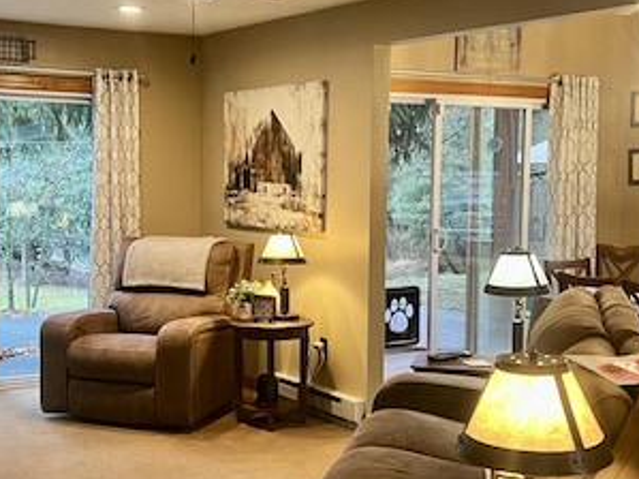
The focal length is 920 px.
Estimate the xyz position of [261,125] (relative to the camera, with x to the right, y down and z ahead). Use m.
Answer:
(-0.40, -0.78, 6.28)

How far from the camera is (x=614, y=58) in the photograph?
751cm

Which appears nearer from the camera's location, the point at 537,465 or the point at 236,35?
the point at 537,465

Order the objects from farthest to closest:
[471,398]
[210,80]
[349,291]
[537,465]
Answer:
[210,80] → [349,291] → [471,398] → [537,465]

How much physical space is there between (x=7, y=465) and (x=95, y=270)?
6.62 feet

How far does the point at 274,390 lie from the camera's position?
5.72m

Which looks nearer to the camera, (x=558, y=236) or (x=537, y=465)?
(x=537, y=465)

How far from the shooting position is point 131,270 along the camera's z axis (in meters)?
6.17

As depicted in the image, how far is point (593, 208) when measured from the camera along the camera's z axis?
7411 mm

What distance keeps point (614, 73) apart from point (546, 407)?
613cm

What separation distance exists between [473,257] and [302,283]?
1804mm

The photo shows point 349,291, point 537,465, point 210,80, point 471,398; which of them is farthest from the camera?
point 210,80

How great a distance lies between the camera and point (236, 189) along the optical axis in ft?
21.7

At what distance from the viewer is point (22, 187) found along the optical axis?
6.38 metres

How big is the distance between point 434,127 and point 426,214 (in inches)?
25.7

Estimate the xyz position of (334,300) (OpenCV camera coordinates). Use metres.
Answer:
(0.09, 0.38, 5.77)

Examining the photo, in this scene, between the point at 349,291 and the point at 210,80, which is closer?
the point at 349,291

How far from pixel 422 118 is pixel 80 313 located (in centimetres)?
289

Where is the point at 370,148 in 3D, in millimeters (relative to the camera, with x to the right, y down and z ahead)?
(295, -532, 5416)

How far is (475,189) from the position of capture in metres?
7.21

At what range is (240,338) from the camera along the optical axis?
221 inches

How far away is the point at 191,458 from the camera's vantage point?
493 centimetres

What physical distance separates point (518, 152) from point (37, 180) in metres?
3.67
